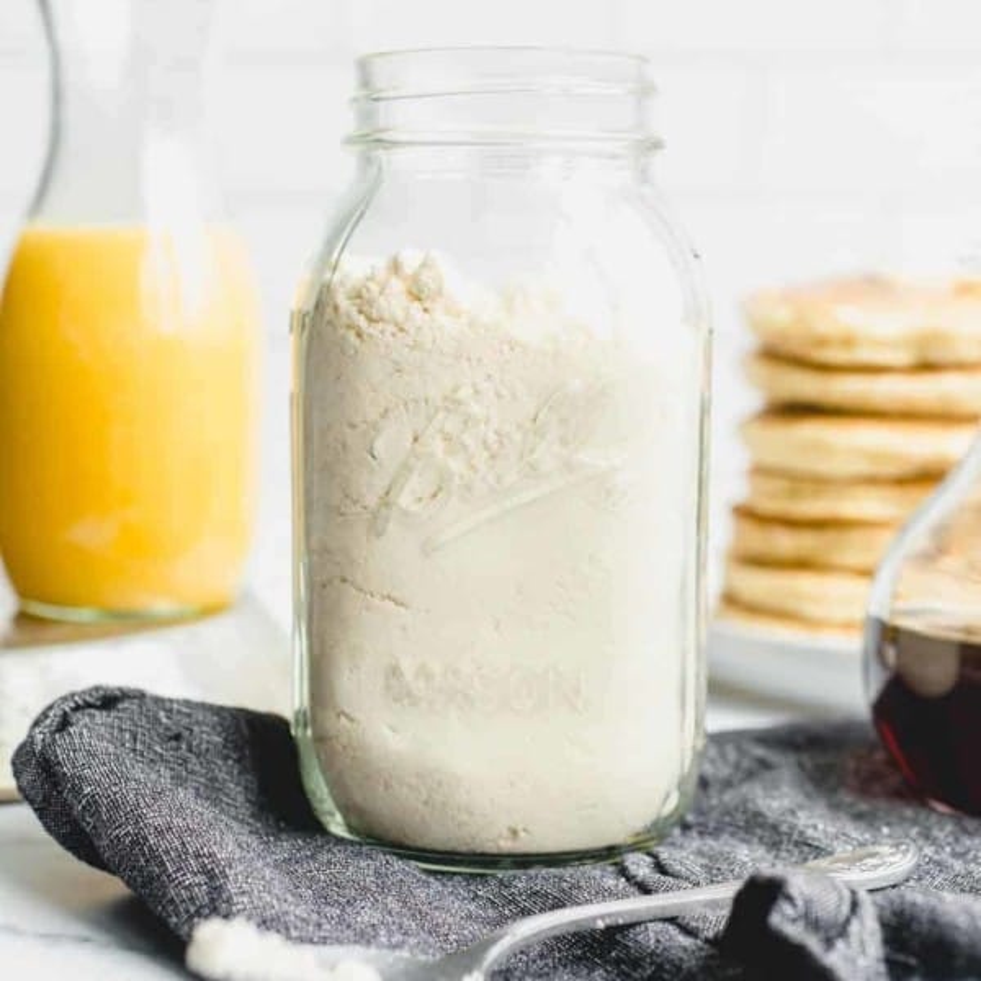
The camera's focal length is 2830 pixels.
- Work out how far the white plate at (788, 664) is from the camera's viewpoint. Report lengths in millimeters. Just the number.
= 786
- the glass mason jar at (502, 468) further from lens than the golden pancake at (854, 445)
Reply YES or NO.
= NO
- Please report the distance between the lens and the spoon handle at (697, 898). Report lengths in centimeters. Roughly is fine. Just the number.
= 57
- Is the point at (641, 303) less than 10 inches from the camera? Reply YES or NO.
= NO
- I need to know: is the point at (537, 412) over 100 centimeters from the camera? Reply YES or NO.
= NO
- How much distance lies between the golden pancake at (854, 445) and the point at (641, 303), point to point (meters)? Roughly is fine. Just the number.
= 0.21
